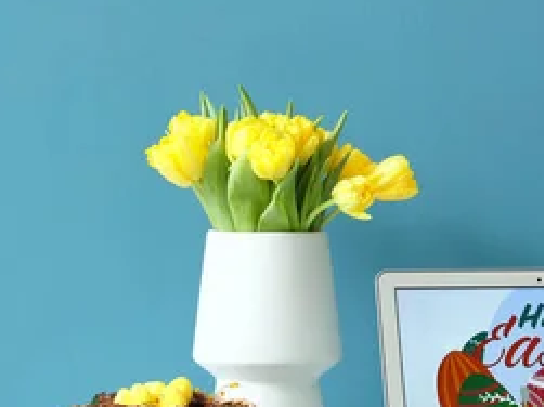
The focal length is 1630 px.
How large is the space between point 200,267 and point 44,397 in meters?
0.22

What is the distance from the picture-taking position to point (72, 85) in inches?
70.6

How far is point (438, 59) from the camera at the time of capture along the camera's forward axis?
1.79 meters

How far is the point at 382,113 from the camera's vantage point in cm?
179

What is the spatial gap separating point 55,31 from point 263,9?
23 cm

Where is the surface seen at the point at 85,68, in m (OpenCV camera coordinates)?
(-0.20, -0.15, 1.79)

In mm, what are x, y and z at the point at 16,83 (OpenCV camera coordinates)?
(-279, -131, 1797)

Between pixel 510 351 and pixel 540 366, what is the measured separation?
33 millimetres

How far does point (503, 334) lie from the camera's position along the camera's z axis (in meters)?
1.57

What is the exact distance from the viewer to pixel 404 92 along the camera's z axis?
5.86 feet

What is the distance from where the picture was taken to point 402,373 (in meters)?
1.56

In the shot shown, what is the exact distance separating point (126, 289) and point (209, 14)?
315mm

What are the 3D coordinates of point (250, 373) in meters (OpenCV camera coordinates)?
(-0.02, 0.17, 1.58)

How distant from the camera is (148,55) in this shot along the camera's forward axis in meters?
1.79

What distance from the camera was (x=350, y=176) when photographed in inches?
64.1

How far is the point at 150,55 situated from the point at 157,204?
163 millimetres

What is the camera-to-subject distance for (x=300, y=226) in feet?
5.26

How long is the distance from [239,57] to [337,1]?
123 millimetres
